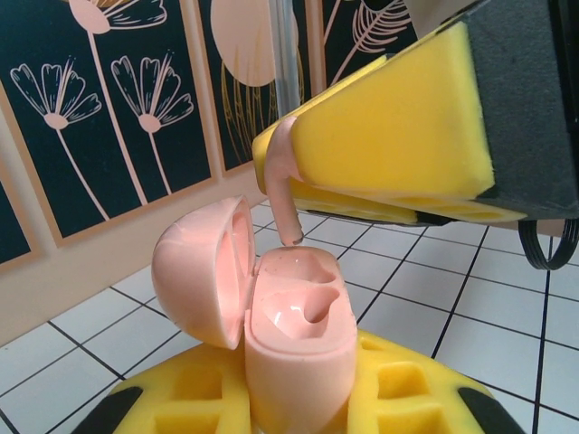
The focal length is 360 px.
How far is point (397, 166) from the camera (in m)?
0.07
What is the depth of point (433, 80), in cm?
6.8
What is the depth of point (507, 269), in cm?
54.9
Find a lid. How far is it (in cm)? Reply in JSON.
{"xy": [204, 257], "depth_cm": 6.2}
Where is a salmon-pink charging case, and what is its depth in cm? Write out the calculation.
Location: (288, 300)
Opposite edges: (190, 213), (347, 402)
Span in the image = √((347 - 190)² + (402 - 213)²) = 246 px
Physical span ≈ 4.7 cm
Distance from the camera = focal length · physical span / span in the image = 360 · 4.7 / 246 = 6.9 cm
